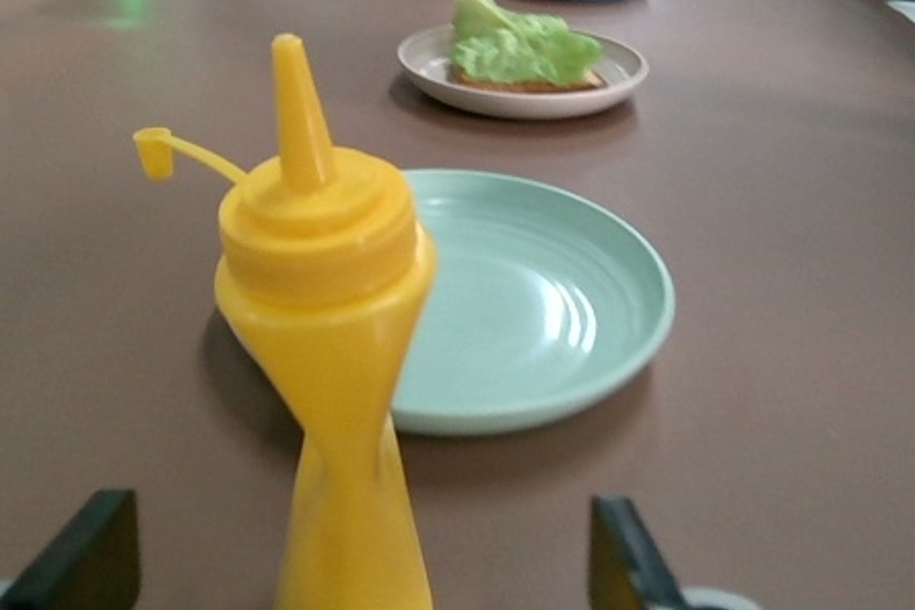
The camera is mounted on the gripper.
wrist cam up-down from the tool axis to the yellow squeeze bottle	2.2 inches up
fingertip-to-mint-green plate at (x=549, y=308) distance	8.4 inches
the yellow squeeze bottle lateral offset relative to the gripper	0.2 inches to the left
